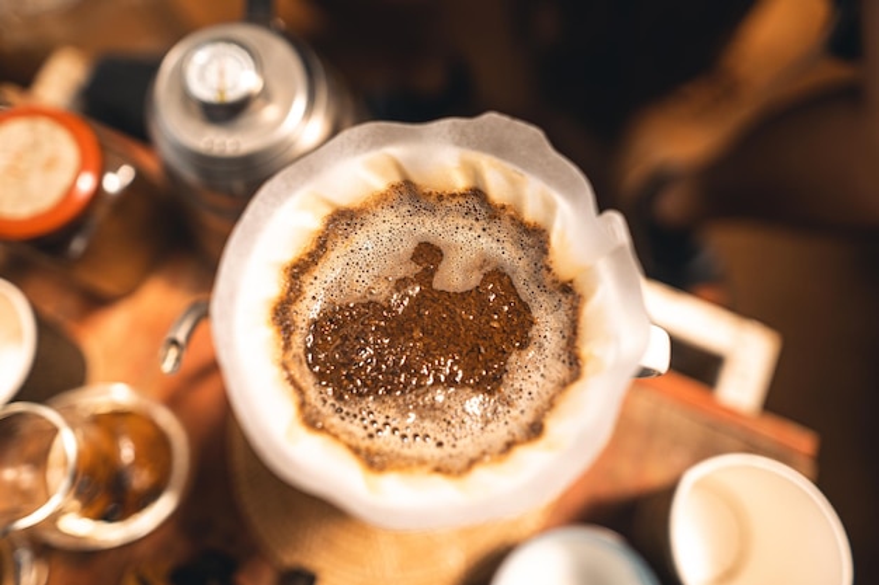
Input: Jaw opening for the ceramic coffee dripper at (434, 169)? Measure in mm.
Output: 110 mm
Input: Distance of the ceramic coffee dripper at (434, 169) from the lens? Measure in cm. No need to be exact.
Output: 28 cm
